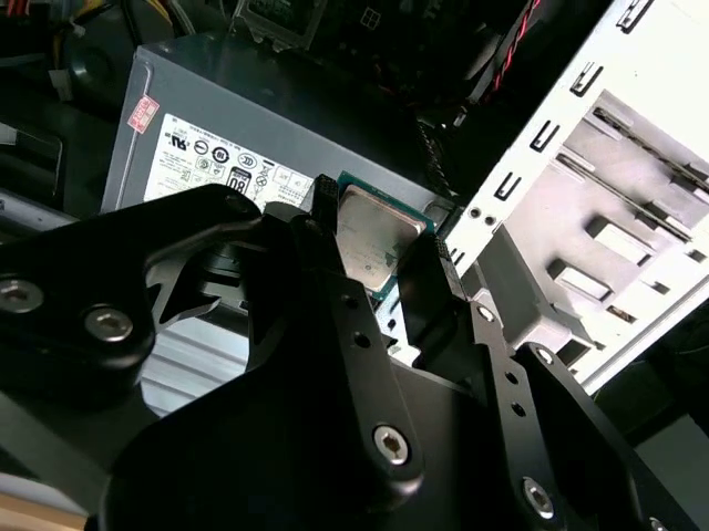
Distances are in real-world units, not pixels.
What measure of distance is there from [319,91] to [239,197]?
14.7 centimetres

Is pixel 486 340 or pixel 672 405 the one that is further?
pixel 672 405

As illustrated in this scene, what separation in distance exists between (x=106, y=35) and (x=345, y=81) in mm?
164

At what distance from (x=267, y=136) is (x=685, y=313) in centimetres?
43.6

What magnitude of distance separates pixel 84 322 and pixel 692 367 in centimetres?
199.4

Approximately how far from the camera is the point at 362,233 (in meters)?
0.150

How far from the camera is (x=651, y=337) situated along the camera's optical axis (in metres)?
0.430

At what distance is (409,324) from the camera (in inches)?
5.51

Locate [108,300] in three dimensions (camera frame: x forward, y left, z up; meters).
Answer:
(0.067, 0.038, -0.006)

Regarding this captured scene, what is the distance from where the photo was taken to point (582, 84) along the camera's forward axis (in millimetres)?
149

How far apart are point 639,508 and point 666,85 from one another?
13.27 inches

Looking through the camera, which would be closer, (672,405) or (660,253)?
(660,253)

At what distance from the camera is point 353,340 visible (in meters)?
0.079

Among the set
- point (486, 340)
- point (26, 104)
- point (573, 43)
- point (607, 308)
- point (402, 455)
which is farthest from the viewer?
point (607, 308)

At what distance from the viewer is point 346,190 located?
0.467 ft

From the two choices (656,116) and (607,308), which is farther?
(607,308)

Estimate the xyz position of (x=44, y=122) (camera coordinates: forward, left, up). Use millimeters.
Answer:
(280, 199, 91)

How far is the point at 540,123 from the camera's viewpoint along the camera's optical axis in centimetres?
15.6

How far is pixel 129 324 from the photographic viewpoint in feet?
0.215

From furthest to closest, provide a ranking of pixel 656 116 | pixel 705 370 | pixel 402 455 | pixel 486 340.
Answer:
pixel 705 370 → pixel 656 116 → pixel 486 340 → pixel 402 455

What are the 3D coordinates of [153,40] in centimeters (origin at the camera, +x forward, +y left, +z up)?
(29.4, 13.5, 15.1)

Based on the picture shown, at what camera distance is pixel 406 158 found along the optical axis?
208mm

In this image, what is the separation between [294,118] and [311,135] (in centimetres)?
1.0
